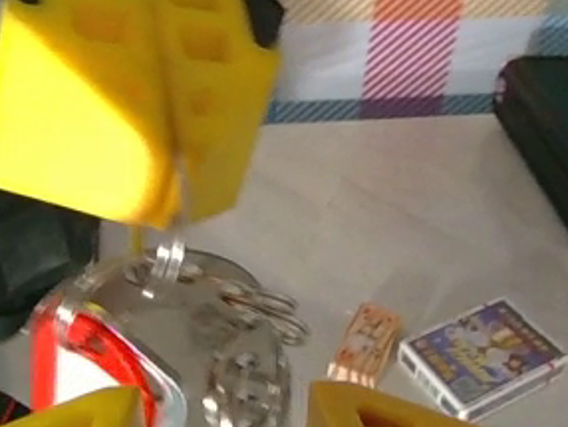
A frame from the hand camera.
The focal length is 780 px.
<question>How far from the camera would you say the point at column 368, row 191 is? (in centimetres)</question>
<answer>The depth is 65.9 cm.</answer>
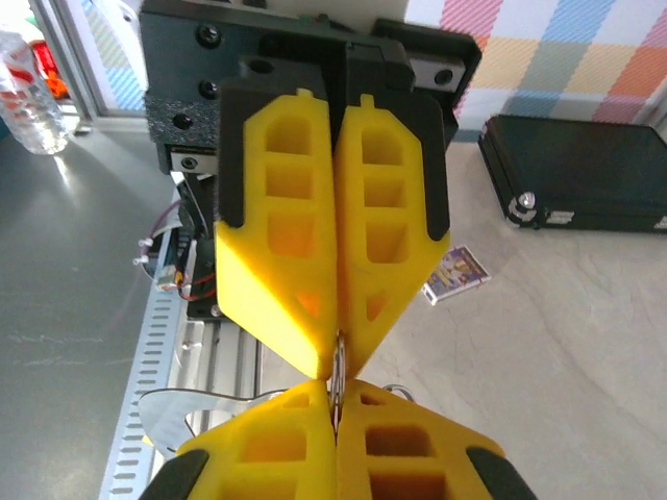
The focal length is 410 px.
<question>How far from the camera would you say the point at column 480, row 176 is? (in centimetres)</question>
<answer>The depth is 67.8 cm.</answer>
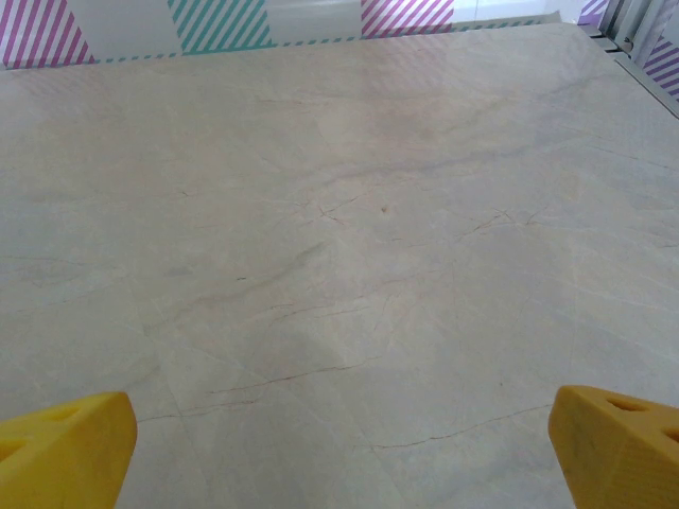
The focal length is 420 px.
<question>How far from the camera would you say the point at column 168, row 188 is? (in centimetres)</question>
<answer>The depth is 25.8 cm.</answer>
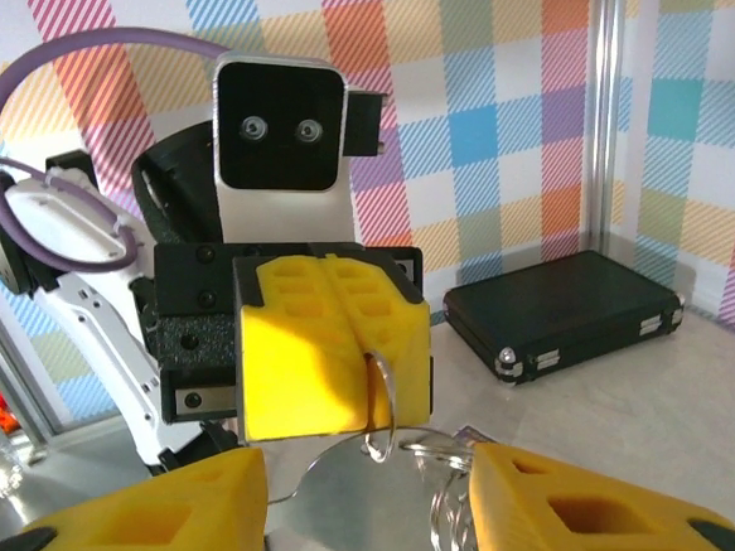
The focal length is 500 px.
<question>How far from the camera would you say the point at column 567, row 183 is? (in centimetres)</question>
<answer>The depth is 92.4 cm.</answer>
